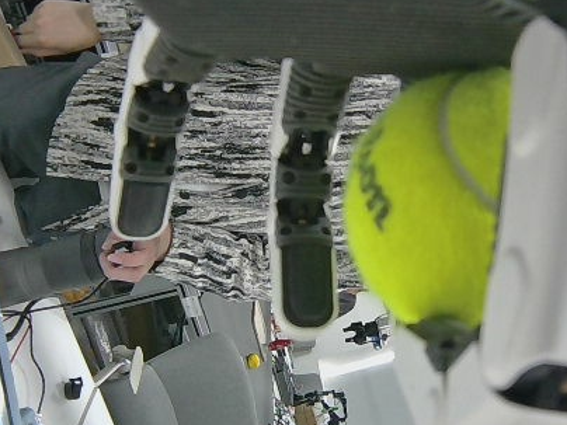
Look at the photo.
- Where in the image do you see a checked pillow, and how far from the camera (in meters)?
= Checked pillow not found
- Compute the depth of point <393, 225> in camera coordinates. (Unit: meters) Just the number.
= 0.104
- Where in the image can you see a ball?
= <431, 198>
- Figure out whether point <313, 218> or point <413, 49> is nearer the camera.
= point <413, 49>
